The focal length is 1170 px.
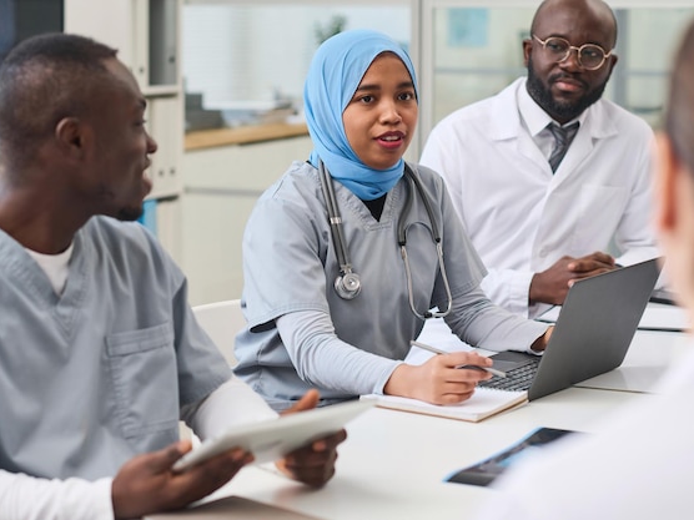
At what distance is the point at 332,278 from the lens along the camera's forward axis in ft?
6.42

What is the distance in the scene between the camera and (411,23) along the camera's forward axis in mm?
3969

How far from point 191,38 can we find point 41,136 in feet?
10.5

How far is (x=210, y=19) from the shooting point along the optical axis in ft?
14.6

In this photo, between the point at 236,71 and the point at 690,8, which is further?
the point at 236,71

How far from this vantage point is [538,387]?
5.73ft

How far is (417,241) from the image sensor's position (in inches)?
81.1

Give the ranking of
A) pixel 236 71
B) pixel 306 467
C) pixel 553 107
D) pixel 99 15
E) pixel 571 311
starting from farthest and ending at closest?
pixel 236 71 → pixel 99 15 → pixel 553 107 → pixel 571 311 → pixel 306 467

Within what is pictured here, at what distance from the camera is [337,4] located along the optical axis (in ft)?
13.8

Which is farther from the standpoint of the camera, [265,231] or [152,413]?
[265,231]

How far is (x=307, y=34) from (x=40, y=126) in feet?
10.1

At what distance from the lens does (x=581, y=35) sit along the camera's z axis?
2724mm

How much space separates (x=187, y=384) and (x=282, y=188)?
49 cm

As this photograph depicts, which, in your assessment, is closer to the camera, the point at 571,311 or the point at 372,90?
the point at 571,311

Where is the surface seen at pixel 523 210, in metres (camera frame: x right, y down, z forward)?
(0.42, -0.12, 2.81)

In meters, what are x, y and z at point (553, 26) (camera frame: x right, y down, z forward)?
(0.48, -0.55, 2.74)

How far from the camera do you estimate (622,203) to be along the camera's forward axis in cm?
287

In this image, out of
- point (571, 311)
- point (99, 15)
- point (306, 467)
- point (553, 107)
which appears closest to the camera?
point (306, 467)

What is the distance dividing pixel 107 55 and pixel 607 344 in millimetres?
930

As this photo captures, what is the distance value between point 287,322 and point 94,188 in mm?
518

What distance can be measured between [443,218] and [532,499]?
4.95 ft

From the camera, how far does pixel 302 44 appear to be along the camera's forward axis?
14.4ft

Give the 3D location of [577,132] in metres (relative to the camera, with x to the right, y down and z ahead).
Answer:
(0.55, -0.31, 2.82)
